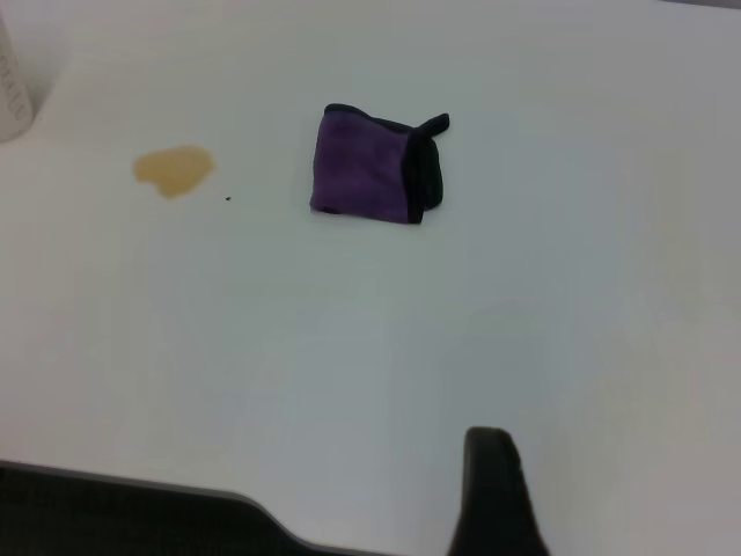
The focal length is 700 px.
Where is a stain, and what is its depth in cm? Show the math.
Pixel: (176, 170)
Edge pixels: (138, 181), (213, 162)
Apparent size = sqrt((213 - 138)^2 + (181 - 162)^2) = 77 px
Real size ≈ 6.5 cm
Distance = focal length * real size / apparent size = 700 * 6.5 / 77 = 59.1 cm
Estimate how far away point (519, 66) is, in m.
0.694
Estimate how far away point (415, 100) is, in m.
0.668
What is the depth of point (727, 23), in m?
0.735
